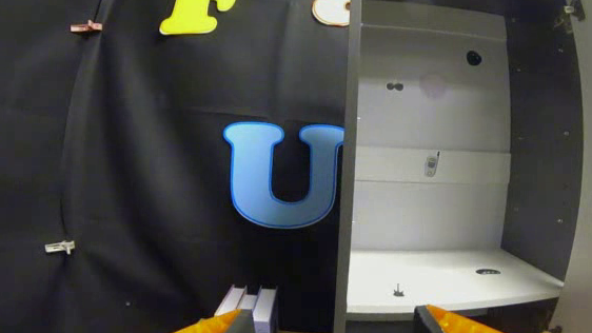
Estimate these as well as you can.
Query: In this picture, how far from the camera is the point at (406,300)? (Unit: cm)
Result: 42.0 centimetres from the camera.
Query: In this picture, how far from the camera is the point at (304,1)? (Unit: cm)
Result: 86.1 centimetres from the camera.
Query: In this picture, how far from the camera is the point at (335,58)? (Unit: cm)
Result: 86.1 centimetres from the camera.
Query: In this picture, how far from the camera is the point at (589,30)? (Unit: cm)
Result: 31.9 centimetres from the camera.
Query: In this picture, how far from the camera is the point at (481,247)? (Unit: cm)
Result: 66.7 centimetres from the camera.
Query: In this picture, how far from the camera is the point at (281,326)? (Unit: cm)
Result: 89.2 centimetres from the camera.
